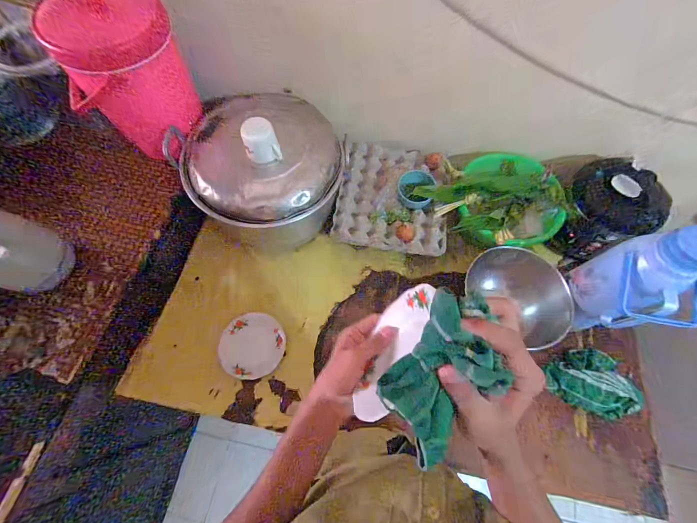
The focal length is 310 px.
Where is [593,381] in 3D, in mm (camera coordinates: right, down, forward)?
(573, 281, 721)

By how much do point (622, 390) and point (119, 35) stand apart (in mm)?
1314

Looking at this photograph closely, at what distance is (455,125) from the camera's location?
3.323 ft

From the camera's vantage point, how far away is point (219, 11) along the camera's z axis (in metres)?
0.69

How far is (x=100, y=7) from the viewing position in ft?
1.88

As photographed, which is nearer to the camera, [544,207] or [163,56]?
[163,56]

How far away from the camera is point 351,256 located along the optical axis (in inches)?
34.38

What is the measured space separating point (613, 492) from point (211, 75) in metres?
1.31

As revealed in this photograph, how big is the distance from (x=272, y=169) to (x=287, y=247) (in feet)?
0.85

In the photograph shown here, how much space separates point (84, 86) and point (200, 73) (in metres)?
0.23

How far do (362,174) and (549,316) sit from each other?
1.979 feet

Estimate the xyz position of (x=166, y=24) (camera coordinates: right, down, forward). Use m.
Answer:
(-0.381, -0.495, 0.645)

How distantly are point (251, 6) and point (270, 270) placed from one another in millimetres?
631

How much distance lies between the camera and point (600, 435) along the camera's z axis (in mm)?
708

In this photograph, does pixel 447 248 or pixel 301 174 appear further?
pixel 447 248

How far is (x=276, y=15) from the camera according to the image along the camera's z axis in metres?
0.74

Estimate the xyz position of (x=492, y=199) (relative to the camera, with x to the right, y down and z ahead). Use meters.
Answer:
(0.375, -0.161, 0.805)

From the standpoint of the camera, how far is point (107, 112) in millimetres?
643

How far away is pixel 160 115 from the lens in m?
0.69

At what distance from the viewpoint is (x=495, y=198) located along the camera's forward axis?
80.4cm

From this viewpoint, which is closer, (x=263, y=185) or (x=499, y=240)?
(x=263, y=185)
